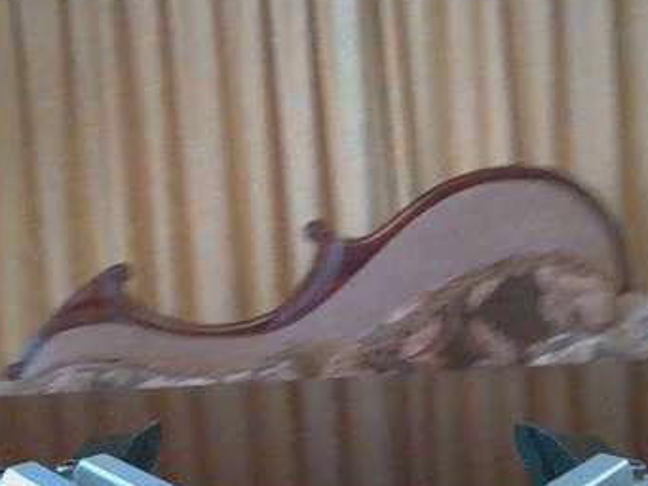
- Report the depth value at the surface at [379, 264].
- 78.5 in.
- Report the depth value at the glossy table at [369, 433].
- 25.1 in.
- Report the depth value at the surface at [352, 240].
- 80.0 in.
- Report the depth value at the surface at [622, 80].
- 98.0 in.
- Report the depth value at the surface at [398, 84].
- 99.2 in.
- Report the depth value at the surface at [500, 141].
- 98.9 in.
